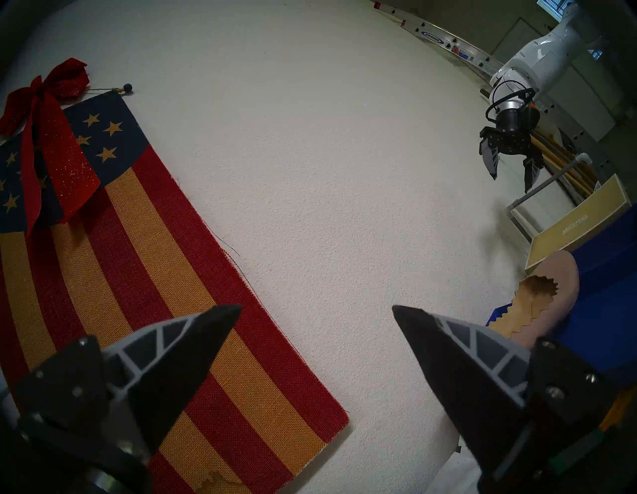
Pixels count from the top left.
Which object, the surface at (237, 201) or the surface at (177, 314), has more distance to the camera?
a: the surface at (177, 314) b: the surface at (237, 201)
b
Depth of the surface at (258, 184) from the viewer?
a: 43 cm b: 23 cm
a
Which is closer to the camera if you compare the surface at (392, 188) and the surface at (379, 407)?
a: the surface at (379, 407) b: the surface at (392, 188)
a
What is the distance between the camera and the surface at (456, 24)?
a: 282 cm b: 156 cm
a
